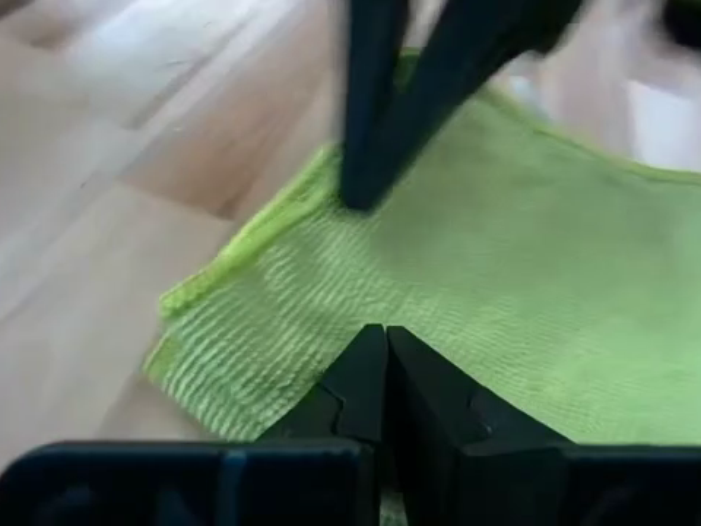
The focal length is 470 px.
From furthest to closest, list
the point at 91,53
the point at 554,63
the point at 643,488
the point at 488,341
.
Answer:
the point at 554,63, the point at 91,53, the point at 488,341, the point at 643,488

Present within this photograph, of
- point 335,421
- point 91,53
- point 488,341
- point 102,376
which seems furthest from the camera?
point 91,53

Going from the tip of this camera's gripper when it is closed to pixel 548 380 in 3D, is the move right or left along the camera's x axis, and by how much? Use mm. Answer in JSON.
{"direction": "right", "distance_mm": 43}

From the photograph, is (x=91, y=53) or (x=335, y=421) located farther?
(x=91, y=53)

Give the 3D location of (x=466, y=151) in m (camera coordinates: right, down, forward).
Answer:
(0.043, -0.041, 0.175)

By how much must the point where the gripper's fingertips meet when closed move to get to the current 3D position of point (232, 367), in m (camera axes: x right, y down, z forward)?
(-0.038, 0.005, 0.005)

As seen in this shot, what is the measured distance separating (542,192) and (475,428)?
0.131 m

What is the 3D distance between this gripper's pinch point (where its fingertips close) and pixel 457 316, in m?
0.032

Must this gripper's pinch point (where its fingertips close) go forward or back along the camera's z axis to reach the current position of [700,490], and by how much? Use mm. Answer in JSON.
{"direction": "back", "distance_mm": 74}

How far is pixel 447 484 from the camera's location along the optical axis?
62 mm

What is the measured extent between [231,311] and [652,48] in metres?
0.291

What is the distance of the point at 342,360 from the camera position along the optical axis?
0.083 meters

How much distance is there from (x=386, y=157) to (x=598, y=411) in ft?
0.280

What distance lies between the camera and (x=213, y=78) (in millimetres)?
181

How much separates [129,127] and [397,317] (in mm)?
108

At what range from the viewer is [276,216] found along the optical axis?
5.51 inches

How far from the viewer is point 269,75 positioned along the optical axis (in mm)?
189

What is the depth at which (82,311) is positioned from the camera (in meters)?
0.114

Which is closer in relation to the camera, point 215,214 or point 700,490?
point 700,490

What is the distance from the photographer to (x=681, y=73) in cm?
26.0

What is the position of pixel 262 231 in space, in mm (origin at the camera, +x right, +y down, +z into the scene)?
(-25, -9, 136)

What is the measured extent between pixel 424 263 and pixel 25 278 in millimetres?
106

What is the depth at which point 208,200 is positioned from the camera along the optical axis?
14.3cm

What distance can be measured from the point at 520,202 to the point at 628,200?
0.046 meters

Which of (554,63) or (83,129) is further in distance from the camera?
(554,63)

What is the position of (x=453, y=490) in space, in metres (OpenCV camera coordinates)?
(0.013, 0.029, 0.061)

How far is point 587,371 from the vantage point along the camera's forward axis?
13.0 cm
